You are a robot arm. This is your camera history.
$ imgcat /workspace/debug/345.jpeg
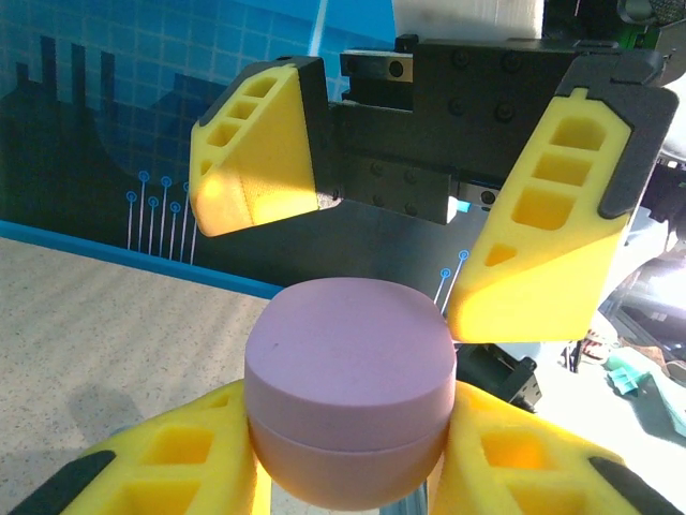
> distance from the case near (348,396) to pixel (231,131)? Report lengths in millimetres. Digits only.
107
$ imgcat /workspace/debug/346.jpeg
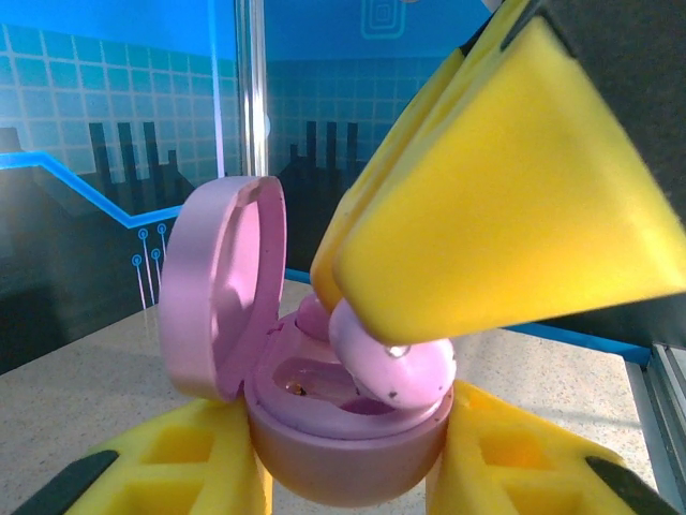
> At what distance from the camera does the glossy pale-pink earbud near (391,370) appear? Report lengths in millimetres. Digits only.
63
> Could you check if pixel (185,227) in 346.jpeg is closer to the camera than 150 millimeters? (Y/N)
Y
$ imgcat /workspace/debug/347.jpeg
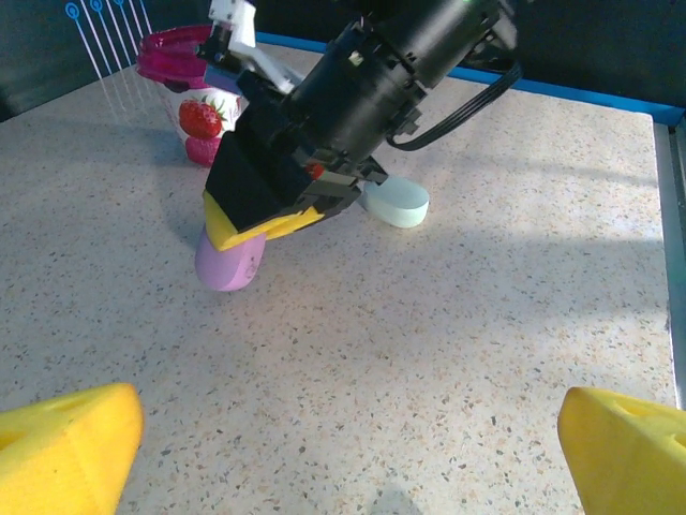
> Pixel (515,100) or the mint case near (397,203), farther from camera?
pixel (515,100)
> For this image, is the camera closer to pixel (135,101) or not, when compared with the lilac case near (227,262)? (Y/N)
N
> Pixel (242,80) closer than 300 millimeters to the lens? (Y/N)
Y
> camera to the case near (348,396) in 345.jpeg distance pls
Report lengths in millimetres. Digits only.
62
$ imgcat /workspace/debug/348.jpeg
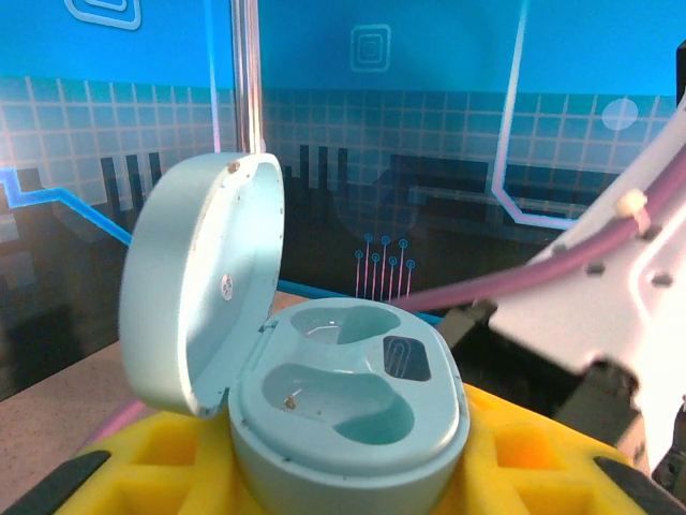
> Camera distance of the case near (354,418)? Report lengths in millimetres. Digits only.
69
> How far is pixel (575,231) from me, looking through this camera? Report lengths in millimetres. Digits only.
158
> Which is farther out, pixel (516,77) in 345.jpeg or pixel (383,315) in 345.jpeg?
pixel (516,77) in 345.jpeg
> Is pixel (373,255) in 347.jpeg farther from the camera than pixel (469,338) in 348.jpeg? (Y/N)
Y
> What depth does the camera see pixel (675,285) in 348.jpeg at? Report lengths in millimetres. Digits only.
129
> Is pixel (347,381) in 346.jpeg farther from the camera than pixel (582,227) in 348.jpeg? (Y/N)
N
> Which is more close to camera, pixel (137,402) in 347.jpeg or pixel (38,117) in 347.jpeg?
pixel (137,402) in 347.jpeg
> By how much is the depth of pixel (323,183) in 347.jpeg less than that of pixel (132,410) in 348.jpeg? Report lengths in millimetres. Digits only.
313
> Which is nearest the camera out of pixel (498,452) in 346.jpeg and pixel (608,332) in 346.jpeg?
pixel (498,452) in 346.jpeg
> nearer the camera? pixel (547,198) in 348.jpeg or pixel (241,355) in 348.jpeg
pixel (241,355) in 348.jpeg
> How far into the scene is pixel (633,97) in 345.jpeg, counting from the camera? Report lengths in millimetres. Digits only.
96
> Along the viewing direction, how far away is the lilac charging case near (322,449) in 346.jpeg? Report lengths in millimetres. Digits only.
64
